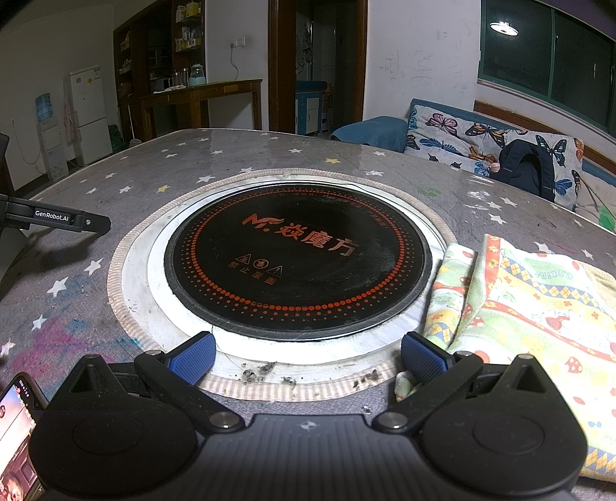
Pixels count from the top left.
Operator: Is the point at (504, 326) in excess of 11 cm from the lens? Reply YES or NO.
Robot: YES
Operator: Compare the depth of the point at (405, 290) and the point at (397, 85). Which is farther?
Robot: the point at (397, 85)
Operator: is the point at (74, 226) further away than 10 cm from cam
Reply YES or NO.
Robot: YES
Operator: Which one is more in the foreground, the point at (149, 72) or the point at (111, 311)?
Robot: the point at (111, 311)
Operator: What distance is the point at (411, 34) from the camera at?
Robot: 126.4 cm
